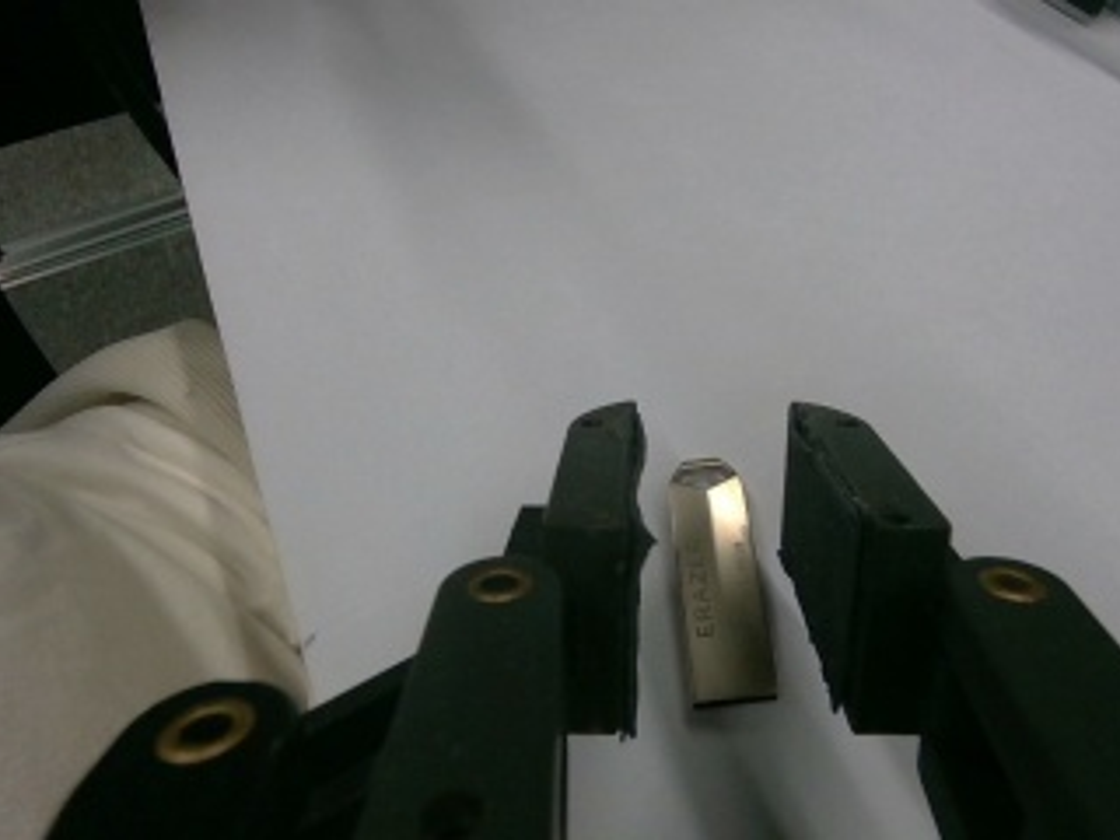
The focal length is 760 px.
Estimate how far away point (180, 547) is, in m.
0.210
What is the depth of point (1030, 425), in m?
0.131
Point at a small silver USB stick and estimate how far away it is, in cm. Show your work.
Position in the image: (719, 586)
Edges: (710, 461), (732, 702)
Size in the image = √((732 - 710)² + (702 - 461)²) = 242 px
Physical size ≈ 3.7 cm
Distance = focal length × physical size / size in the image = 760 × 3.7 / 242 = 11.6 cm
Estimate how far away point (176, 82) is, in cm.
20.6
